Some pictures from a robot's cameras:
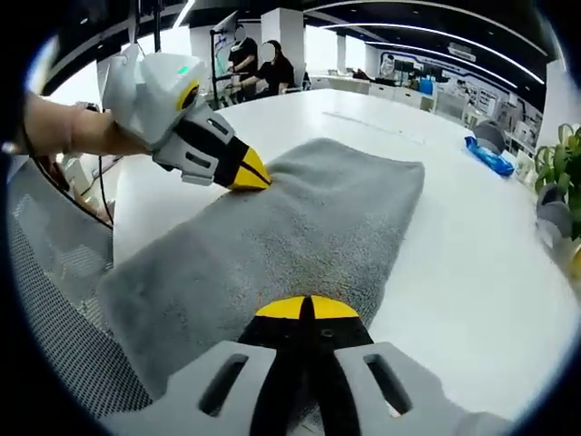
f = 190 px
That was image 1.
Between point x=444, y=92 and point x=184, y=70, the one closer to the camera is point x=184, y=70.
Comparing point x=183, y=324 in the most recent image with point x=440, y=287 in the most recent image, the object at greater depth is point x=440, y=287 in the most recent image.
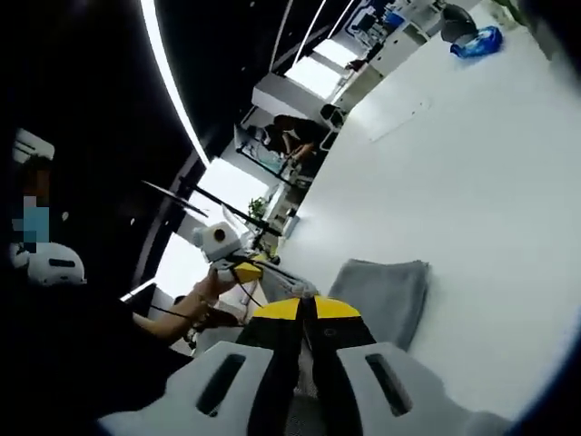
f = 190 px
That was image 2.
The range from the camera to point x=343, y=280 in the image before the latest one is 12.2cm.
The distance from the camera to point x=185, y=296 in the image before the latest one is 10.7cm.
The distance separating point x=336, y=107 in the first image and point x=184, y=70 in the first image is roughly 58.2cm.
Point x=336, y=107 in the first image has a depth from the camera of 57.0cm.
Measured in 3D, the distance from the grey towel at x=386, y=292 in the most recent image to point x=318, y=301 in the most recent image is 16.1cm.
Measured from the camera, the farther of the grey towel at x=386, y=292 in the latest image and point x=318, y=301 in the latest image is the grey towel at x=386, y=292 in the latest image.
